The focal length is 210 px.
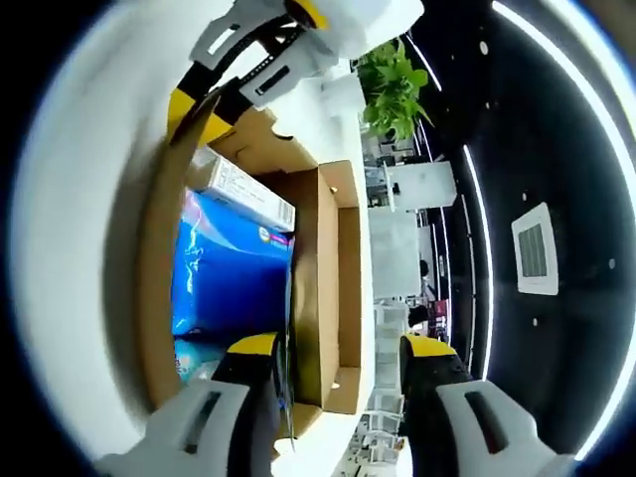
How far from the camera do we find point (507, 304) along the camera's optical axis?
233.6 cm

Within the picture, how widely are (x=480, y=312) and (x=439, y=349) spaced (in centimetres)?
445.7

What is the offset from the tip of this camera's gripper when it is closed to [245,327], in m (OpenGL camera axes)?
(-0.082, -0.015, -0.026)

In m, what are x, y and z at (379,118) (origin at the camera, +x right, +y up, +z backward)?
(0.148, 0.385, -0.556)

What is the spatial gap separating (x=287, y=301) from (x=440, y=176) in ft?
16.832

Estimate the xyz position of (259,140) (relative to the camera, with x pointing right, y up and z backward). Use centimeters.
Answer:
(-7.3, 10.4, -18.6)

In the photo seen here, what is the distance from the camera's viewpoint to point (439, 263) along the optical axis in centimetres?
450.5

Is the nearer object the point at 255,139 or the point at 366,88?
the point at 255,139

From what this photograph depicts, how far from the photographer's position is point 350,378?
0.278 meters

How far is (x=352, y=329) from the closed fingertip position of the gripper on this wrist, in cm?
23.8

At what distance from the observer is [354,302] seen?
1.165 feet

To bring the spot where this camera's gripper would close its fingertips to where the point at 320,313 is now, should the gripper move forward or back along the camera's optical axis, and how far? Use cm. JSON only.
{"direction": "forward", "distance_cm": 9.2}

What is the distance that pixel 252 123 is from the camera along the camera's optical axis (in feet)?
0.528

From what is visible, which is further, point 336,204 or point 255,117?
point 336,204

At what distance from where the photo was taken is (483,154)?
2.712 metres

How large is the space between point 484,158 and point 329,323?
3958 mm

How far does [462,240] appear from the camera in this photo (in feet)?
13.324

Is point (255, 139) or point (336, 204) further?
point (336, 204)

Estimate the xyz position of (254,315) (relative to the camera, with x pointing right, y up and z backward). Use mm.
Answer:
(-66, -63, -165)

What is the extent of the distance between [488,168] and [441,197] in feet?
5.381

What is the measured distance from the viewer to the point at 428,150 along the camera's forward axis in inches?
173.66

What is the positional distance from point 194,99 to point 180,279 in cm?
12.0

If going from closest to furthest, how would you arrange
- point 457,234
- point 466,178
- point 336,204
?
point 336,204
point 466,178
point 457,234

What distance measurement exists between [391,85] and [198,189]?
593 millimetres

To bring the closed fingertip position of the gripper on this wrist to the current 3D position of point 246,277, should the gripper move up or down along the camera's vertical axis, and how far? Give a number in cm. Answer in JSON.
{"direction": "up", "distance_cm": 2.6}

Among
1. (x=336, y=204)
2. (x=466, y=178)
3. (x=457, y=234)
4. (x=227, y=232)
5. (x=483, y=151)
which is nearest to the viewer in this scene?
(x=227, y=232)

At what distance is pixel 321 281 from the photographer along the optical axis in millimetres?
232
